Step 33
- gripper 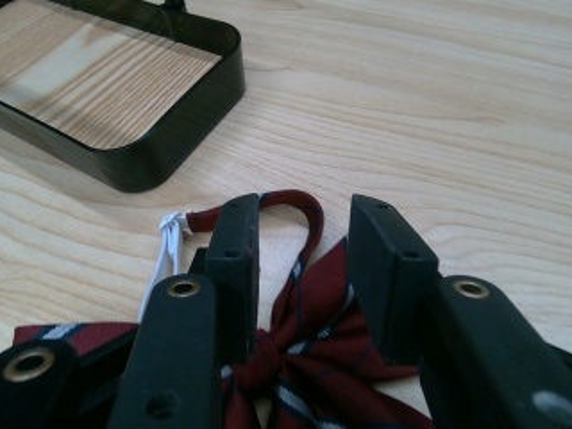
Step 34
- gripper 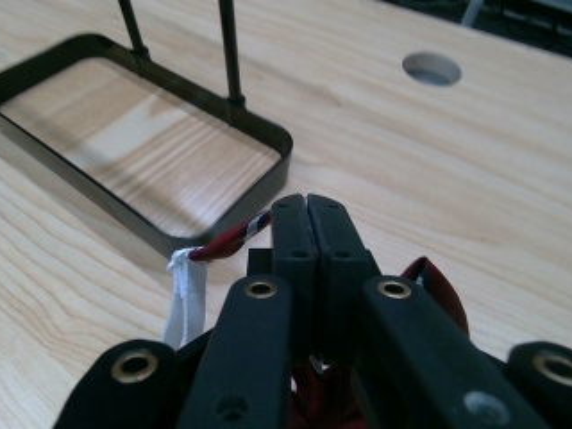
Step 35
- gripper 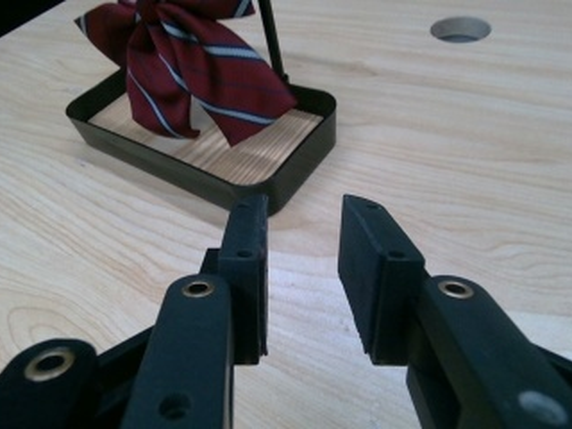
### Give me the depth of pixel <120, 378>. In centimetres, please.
6.4

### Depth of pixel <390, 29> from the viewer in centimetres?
36.2

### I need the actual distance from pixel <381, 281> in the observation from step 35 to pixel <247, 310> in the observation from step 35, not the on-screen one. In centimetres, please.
2.8

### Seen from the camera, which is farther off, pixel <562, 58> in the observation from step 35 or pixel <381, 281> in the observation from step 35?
pixel <562, 58> in the observation from step 35

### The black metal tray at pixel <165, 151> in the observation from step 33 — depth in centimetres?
16.8

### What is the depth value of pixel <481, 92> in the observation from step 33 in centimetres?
20.4

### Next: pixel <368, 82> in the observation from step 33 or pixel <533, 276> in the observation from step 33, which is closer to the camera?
pixel <533, 276> in the observation from step 33

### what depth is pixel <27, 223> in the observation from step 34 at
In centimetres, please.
21.7

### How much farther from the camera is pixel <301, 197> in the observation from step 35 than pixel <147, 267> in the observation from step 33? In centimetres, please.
8.4

